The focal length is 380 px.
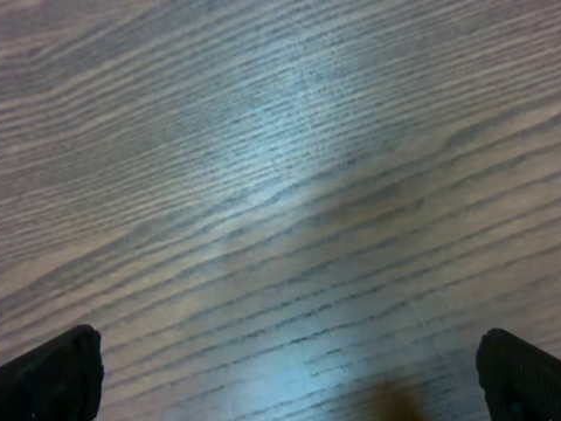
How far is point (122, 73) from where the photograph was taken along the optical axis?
172mm

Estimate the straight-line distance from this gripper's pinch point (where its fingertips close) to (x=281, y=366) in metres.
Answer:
0.093

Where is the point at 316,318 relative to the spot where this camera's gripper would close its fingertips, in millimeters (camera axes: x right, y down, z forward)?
(12, 15, 80)

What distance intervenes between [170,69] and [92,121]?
0.043 meters

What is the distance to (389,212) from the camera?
16.6 cm

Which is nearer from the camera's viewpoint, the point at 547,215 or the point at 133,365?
the point at 547,215

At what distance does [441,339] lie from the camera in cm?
16.9

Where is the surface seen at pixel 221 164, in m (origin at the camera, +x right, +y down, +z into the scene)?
(-0.026, -0.021, 0.172)

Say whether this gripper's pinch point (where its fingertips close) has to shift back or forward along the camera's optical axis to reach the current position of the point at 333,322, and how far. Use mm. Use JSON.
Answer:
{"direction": "forward", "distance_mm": 79}

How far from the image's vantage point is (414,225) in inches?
6.52

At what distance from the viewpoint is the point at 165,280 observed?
0.591 feet

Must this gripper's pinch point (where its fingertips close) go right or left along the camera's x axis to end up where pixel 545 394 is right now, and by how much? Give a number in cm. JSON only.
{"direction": "right", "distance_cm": 4.6}

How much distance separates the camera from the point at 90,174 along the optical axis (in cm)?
17.8

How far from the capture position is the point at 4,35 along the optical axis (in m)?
0.176

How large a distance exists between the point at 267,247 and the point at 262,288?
1.9 centimetres

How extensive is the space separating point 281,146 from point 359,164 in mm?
35

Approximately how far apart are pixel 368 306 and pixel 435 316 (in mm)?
30

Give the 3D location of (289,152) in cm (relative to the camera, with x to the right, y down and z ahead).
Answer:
(0.4, -2.6, 16.8)

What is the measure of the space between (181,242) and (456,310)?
0.423 ft

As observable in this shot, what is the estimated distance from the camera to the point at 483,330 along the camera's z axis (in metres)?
0.167

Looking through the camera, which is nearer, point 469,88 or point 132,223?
point 469,88

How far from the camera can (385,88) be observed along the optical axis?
161 millimetres

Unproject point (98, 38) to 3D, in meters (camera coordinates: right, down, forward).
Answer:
(-0.081, -0.077, 0.171)

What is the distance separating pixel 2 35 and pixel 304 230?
0.163m
